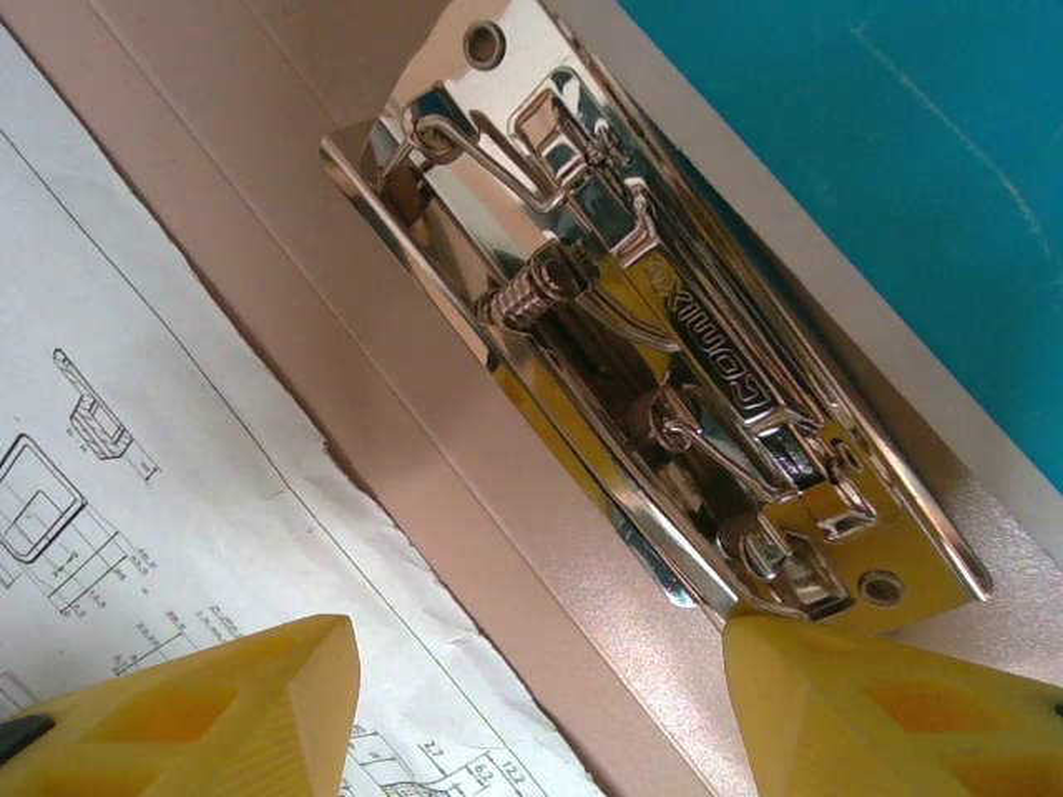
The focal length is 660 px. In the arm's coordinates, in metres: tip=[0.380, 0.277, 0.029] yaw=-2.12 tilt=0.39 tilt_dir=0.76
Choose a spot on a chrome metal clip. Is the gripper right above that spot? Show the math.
Chrome metal clip: pixel (665, 331)
Where the gripper would land: (577, 588)
Gap right in the picture: about 0.013 m
Gap up in the picture: about 0.044 m
Picture right, in the arm's axes = (cos(yaw), sin(yaw)) = (cos(-2.12), sin(-2.12)) = (-0.522, -0.853)
Picture up, in the arm's axes = (-sin(yaw), cos(yaw)) = (0.853, -0.522)
Move = gap right * picture right + gap up * picture up = 0.013 * (-0.522, -0.853) + 0.044 * (0.853, -0.522) = (0.031, -0.034) m
Target = tip + move = (0.380, 0.277) + (0.031, -0.034) = (0.411, 0.243) m
Distance to move = sqrt(0.031^2 + (-0.034)^2) = 0.046 m
Lined up (within 0.02 m)? 0.046 >= 0.02, so no
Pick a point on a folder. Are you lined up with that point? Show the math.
Folder: pixel (333, 331)
Where the gripper would land: (577, 588)
Gap right in the picture: about -0.040 m
Gap up in the picture: about 0.040 m
Picture right, in the arm's axes = (cos(yaw), sin(yaw)) = (cos(-2.12), sin(-2.12)) = (-0.522, -0.853)
Picture up, in the arm's axes = (-sin(yaw), cos(yaw)) = (0.853, -0.522)
Move = gap right * picture right + gap up * picture up = -0.040 * (-0.522, -0.853) + 0.040 * (0.853, -0.522) = (0.055, 0.013) m
Target = tip + move = (0.380, 0.277) + (0.055, 0.013) = (0.435, 0.290) m
Distance to move = sqrt(0.055^2 + 0.013^2) = 0.057 m
Lined up (within 0.02 m)? 0.057 >= 0.02, so no
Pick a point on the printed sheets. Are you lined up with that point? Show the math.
Printed sheets: pixel (133, 498)
Where the gripper would land: (577, 588)
Gap right in the picture: about -0.098 m
Gap up in the picture: about 0.000 m
Picture right, in the arm's axes = (cos(yaw), sin(yaw)) = (cos(-2.12), sin(-2.12)) = (-0.522, -0.853)
Picture up, in the arm's axes = (-sin(yaw), cos(yaw)) = (0.853, -0.522)
Move = gap right * picture right + gap up * picture up = -0.098 * (-0.522, -0.853) + 0.000 * (0.853, -0.522) = (0.051, 0.084) m
Target = tip + move = (0.380, 0.277) + (0.051, 0.084) = (0.431, 0.361) m
Distance to move = sqrt(0.051^2 + 0.084^2) = 0.098 m
Lined up (within 0.02 m)? 0.098 >= 0.02, so no
